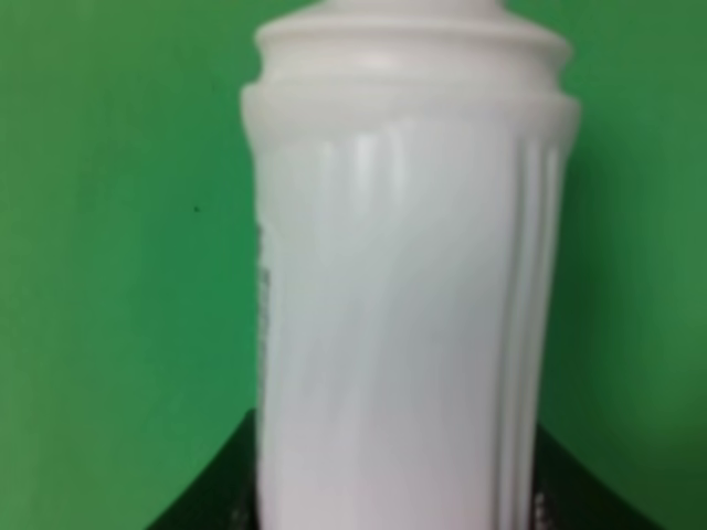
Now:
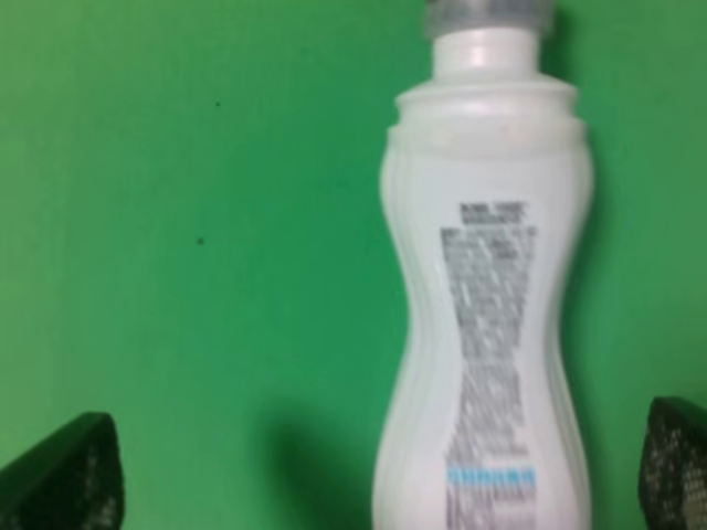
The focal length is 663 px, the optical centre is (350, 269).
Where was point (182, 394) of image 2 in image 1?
[180, 345]
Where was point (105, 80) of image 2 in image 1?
[120, 67]
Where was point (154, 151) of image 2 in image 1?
[161, 130]
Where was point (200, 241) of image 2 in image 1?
[199, 210]
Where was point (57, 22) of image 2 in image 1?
[81, 17]
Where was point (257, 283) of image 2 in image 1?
[248, 248]
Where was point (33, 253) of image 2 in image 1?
[52, 216]
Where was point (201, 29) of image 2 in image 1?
[205, 26]
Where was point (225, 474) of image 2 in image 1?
[216, 416]
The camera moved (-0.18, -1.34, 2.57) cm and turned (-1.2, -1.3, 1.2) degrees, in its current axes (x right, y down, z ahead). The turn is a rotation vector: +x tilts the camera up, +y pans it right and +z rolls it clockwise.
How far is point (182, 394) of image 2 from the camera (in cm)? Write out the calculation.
Match in image 1: (180, 345)
Lens distortion: small
Corrected for the turn = (180, 345) rotated by (1.2, 1.3, -1.2) degrees = (198, 334)
Disparity in y = 334 − 394 = -60 px
Pixels from centre = 334 − 269 = 65 px
Depth = (focal length × move down − pixels from centre × move ahead) / disparity = (663 × (-1.34) − 65 × 2.57) / (-60) = (-888.42 − 167.05) / (-60) = -1055.47 / (-60) = 17.6 cm
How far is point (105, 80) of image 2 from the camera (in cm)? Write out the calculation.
Match in image 1: (120, 67)
Lens distortion: small
Corrected for the turn = (120, 67) rotated by (1.2, 1.3, -1.2) degrees = (131, 58)
Disparity in x = 131 − 105 = 26 px
Pixels from centre = 131 − 350 = -219 px
Depth = (focal length × move right − pixels from centre × move ahead) / disparity = (663 × (-0.18) − (-219) × 2.57) / 26 = (-119.34 − (-562.83)) / 26 = 443.49 / 26 = 17.1 cm
